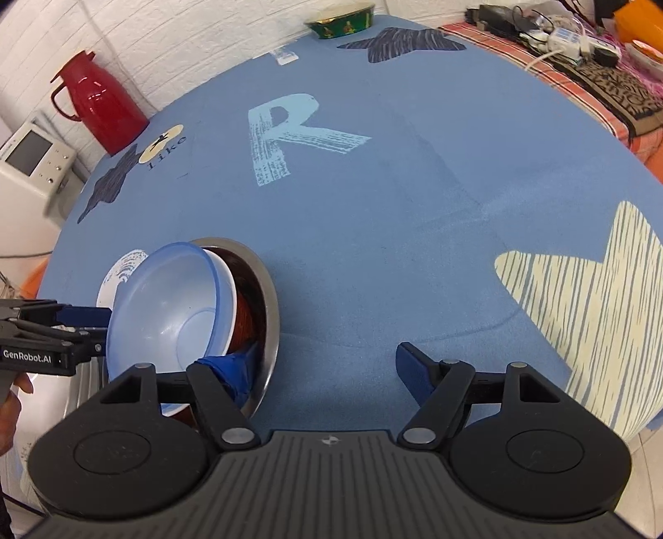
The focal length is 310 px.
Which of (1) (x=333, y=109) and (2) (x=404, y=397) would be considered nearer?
(2) (x=404, y=397)

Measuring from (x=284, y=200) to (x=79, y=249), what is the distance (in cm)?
39.8

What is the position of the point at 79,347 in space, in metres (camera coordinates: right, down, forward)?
(-0.158, 0.048, 0.142)

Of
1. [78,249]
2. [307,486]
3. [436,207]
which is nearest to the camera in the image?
[307,486]

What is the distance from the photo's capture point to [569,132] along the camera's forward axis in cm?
20.5

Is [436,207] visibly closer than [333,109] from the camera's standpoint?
Yes

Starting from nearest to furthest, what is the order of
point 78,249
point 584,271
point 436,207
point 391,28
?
1. point 584,271
2. point 436,207
3. point 78,249
4. point 391,28

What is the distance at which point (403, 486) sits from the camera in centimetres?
4.3

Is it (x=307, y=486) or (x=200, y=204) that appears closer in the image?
(x=307, y=486)

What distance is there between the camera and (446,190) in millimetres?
213

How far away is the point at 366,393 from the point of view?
158 mm

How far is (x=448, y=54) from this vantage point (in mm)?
340

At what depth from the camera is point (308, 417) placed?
160 mm

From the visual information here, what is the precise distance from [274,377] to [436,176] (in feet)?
0.612

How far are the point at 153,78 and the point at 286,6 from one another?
0.381 metres

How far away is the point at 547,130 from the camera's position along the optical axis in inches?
8.43

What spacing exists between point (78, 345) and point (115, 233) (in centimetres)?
27.4

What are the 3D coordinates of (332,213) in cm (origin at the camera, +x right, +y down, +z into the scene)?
(0.1, -4.3, 23.5)

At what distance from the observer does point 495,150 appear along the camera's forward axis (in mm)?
220

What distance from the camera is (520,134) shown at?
221 millimetres

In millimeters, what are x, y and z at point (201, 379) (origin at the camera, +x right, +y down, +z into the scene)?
(-37, 31, 78)

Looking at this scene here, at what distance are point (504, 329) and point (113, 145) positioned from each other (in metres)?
0.838

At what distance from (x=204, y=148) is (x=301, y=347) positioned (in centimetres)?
33.3
